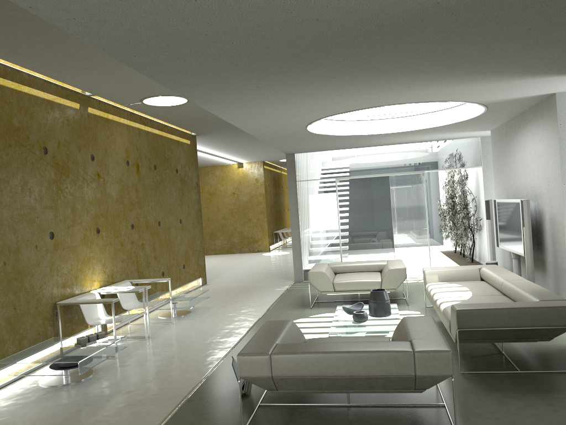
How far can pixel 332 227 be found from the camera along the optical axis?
10.2 m

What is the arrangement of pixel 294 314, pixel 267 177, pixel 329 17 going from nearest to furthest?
1. pixel 329 17
2. pixel 294 314
3. pixel 267 177

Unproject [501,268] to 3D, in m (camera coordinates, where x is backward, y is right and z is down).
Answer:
(-6.42, 2.86, 0.74)

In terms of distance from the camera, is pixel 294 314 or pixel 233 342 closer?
pixel 233 342

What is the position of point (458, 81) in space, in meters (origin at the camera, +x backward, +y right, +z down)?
(-4.82, 1.73, -1.29)

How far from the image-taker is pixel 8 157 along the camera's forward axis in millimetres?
5154

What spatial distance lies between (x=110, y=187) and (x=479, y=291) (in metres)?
5.19

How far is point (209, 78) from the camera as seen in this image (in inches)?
160

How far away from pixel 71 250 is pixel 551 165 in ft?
19.8

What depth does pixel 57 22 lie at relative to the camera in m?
2.71

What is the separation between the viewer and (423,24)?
3.15 m

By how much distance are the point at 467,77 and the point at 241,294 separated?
595 cm

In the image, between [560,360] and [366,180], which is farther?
[366,180]

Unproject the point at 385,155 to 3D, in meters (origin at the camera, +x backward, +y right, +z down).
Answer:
(-9.98, 2.09, -1.17)

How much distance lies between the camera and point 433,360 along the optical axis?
10.6ft

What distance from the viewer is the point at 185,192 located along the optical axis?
33.1 feet

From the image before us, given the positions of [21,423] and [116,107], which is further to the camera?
[116,107]

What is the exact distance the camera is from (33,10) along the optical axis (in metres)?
2.55

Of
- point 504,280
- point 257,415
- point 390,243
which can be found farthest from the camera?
point 390,243

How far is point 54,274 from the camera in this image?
18.9 feet

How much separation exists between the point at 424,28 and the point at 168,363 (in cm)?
412

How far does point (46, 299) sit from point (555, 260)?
613 cm

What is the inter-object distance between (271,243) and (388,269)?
11163 millimetres
